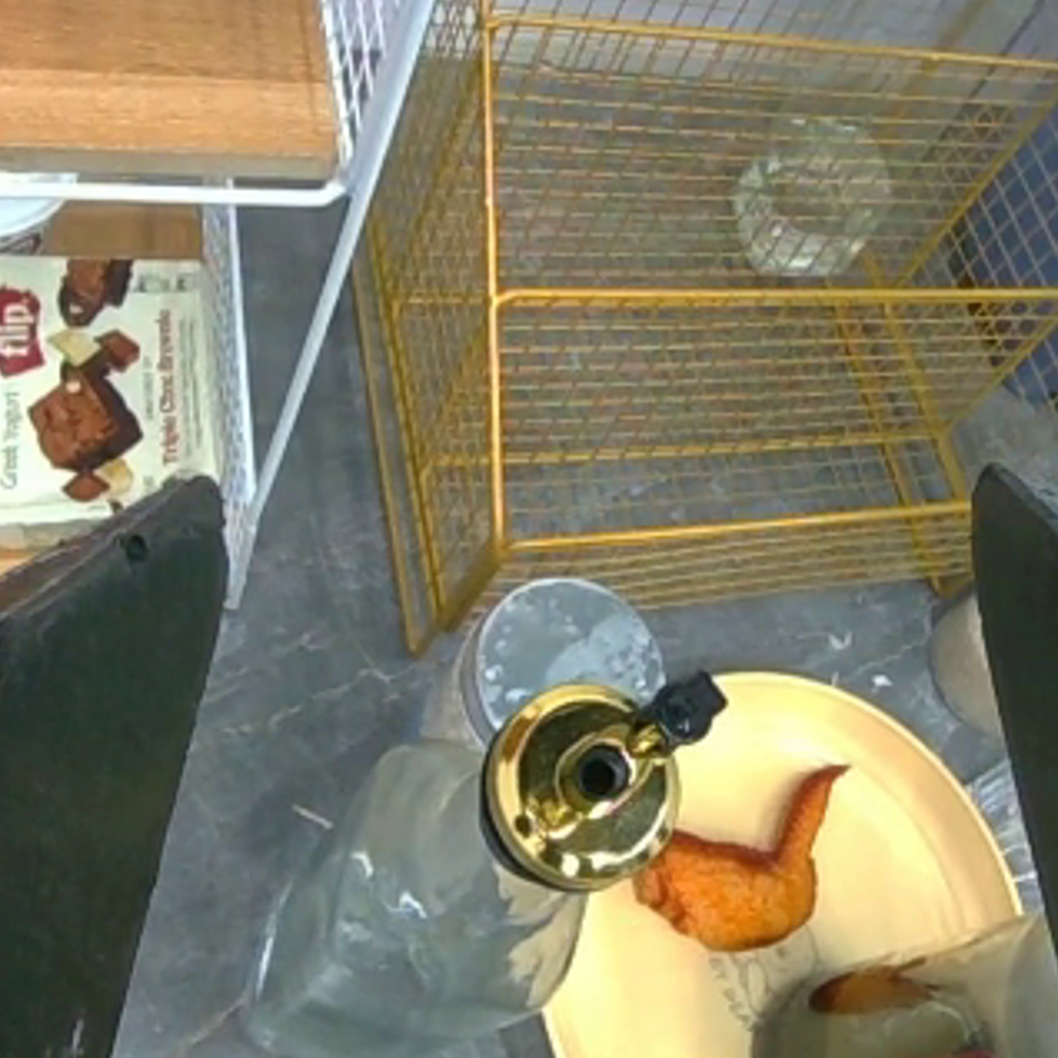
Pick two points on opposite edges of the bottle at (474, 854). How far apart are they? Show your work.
Physical span ~ 5.8 cm
Edges: (370, 775), (577, 932)
Apparent span = sqrt((577 - 370)**2 + (932 - 775)**2) = 260 px
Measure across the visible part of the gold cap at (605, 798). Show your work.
Physical span ~ 3.3 cm
Edges: (598, 687), (612, 883)
Apparent span = sqrt((612 - 598)**2 + (883 - 687)**2) = 196 px
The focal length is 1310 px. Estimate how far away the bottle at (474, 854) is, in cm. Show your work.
Depth = focal length * physical span / apparent span = 1310 * 5.8 / 260 = 29.2 cm
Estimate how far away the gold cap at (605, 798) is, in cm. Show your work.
Depth = focal length * physical span / apparent span = 1310 * 3.3 / 196 = 22.1 cm
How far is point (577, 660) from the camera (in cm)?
36.4
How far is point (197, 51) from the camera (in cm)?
29.9
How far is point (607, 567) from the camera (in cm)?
55.4
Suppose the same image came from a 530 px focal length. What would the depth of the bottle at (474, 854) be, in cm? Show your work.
Depth = focal length * physical span / apparent span = 530 * 5.8 / 260 = 11.8 cm
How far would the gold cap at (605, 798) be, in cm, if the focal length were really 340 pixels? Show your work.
Depth = focal length * physical span / apparent span = 340 * 3.3 / 196 = 5.7 cm
